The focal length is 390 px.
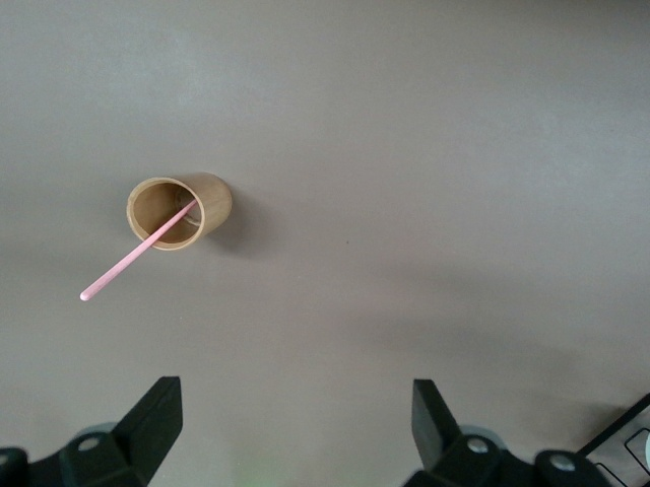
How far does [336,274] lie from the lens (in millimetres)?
571

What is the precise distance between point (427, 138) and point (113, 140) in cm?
42.5

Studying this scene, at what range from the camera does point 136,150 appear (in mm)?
532

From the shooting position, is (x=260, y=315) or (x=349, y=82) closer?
(x=349, y=82)

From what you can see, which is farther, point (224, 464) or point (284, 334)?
point (224, 464)

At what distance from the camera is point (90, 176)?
0.540 metres

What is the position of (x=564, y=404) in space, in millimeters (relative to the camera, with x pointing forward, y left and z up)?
(618, -375, -253)

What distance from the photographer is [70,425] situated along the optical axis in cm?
62.9

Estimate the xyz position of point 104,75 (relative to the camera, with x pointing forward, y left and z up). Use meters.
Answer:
(0.511, 0.294, 0.223)

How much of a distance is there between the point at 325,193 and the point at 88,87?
13.48 inches

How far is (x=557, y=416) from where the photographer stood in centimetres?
62.3

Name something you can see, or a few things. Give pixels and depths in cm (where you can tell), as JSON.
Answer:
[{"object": "chopstick", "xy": [126, 261], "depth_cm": 39.8}, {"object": "tan cup", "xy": [178, 212]}]

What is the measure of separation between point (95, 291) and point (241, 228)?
0.217 meters

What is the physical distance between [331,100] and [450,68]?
0.159 m

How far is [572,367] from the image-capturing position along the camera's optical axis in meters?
0.604

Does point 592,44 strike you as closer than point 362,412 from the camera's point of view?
Yes

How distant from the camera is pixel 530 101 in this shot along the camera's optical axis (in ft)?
1.692

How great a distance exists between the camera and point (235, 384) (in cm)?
61.2
